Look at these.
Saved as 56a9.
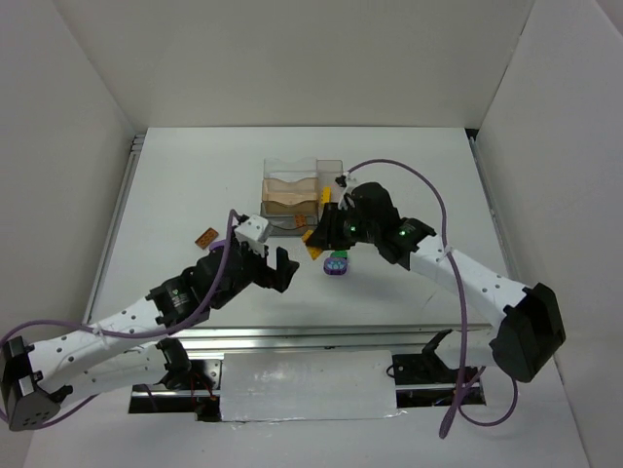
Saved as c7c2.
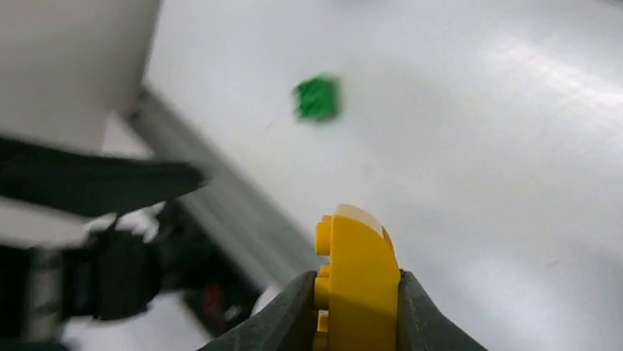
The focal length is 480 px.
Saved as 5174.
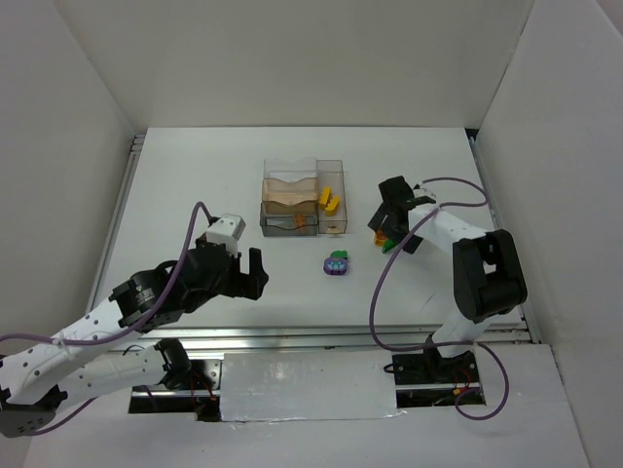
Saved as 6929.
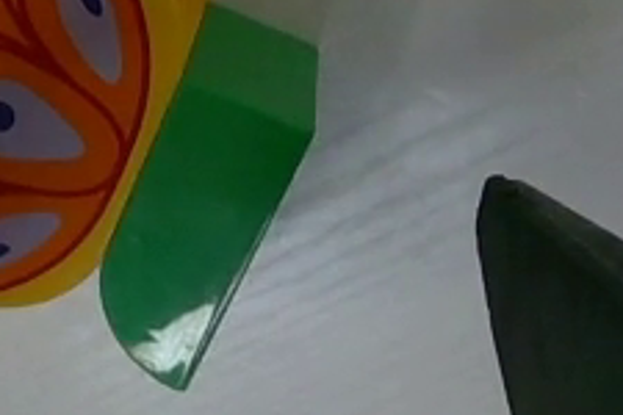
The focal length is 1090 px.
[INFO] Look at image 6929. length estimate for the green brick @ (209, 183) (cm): 5
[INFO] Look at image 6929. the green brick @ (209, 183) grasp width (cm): 2
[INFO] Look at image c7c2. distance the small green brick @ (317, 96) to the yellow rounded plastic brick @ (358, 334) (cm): 30
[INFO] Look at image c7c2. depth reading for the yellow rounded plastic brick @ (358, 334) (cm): 12
